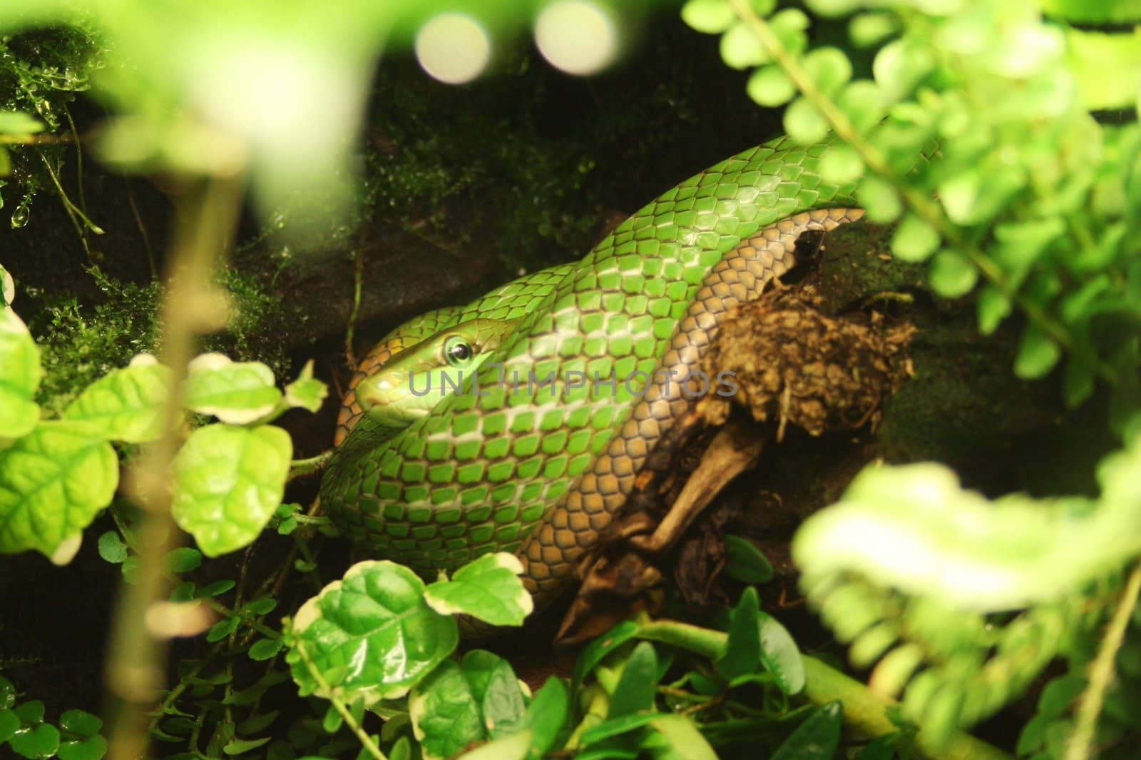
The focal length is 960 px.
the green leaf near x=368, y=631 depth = 20 centimeters
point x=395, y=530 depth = 24 centimeters
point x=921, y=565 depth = 13 centimeters
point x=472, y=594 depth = 20 centimeters
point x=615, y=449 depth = 23 centimeters
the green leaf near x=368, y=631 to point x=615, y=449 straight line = 7 centimeters
